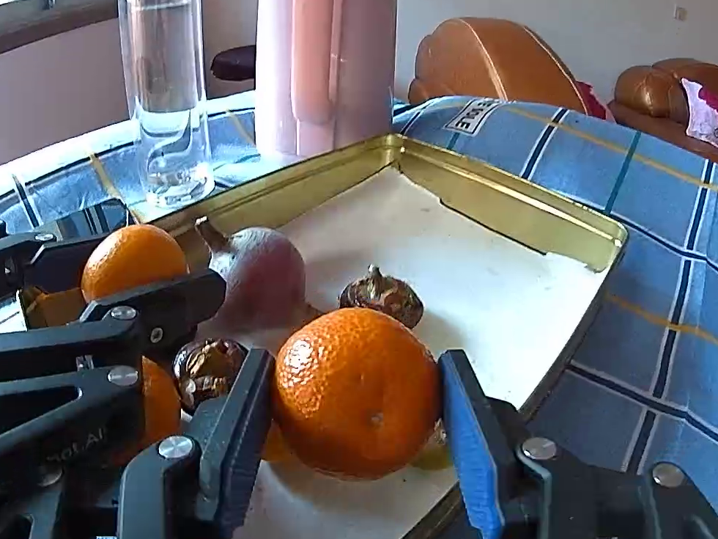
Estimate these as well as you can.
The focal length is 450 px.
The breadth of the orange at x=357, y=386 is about 0.041 meters.
